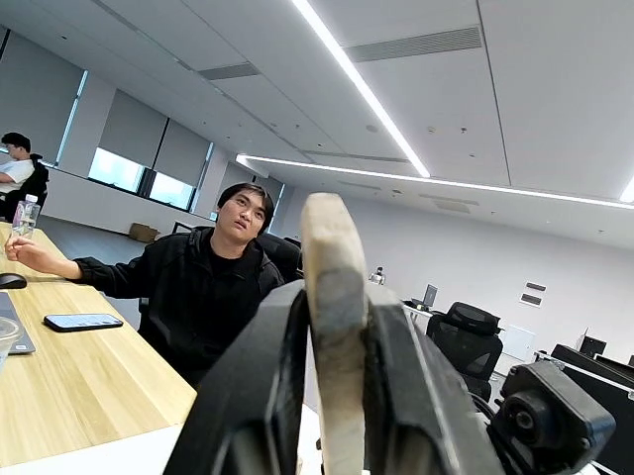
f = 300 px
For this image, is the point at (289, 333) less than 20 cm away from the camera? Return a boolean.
True
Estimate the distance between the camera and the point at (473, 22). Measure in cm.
173.0 cm
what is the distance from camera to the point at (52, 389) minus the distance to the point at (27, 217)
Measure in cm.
-55.6 cm
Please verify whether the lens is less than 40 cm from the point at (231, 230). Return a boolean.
False
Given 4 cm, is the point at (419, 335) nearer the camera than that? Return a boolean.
False
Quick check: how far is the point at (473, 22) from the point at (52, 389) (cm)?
240.3 cm
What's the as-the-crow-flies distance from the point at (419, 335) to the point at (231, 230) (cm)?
92.8 cm
